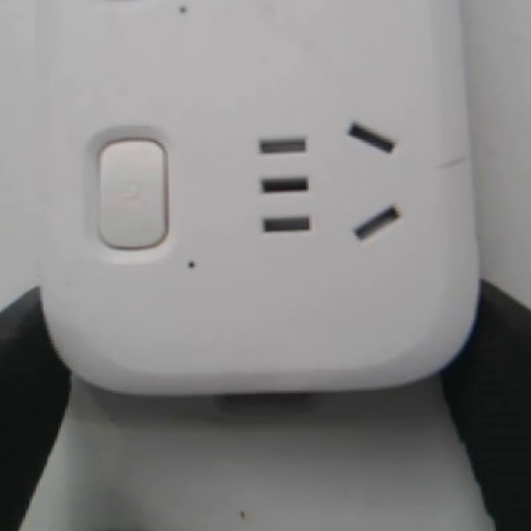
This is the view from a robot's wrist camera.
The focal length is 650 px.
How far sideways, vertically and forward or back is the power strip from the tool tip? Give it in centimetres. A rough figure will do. left by 0, up by 4 and back by 1
